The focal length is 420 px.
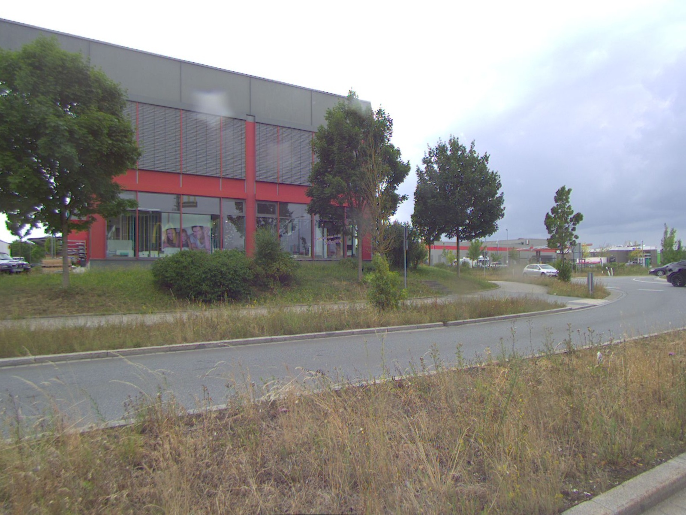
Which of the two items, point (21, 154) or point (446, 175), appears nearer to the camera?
point (21, 154)

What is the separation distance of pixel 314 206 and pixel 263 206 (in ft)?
37.5

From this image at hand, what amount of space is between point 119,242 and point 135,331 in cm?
1564

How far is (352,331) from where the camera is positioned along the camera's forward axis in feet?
33.4

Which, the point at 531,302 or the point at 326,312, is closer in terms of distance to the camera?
the point at 326,312

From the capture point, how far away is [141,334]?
27.4 feet

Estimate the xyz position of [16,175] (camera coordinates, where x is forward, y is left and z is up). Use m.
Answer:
(11.58, 9.31, 2.25)

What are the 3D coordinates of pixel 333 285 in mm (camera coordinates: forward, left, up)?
(19495, 432, -1233)

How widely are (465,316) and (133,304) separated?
10725 mm

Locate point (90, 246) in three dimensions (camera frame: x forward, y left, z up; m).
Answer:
(20.39, 12.57, 0.55)

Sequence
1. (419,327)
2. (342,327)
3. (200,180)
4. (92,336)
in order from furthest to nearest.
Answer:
(200,180)
(419,327)
(342,327)
(92,336)

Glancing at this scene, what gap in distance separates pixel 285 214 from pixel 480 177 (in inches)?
459

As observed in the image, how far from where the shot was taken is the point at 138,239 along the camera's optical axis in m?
24.5

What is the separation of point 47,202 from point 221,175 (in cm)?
1200

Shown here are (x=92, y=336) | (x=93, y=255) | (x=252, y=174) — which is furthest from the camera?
(x=252, y=174)

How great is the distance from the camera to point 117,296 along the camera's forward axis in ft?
46.1

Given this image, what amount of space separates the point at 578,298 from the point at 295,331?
13842 mm

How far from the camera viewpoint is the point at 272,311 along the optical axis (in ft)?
31.7

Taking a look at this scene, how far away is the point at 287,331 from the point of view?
9482 mm

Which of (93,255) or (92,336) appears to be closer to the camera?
(92,336)

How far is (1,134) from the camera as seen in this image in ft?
37.8

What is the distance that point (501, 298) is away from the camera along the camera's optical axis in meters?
14.3

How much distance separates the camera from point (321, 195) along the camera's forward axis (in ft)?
67.0
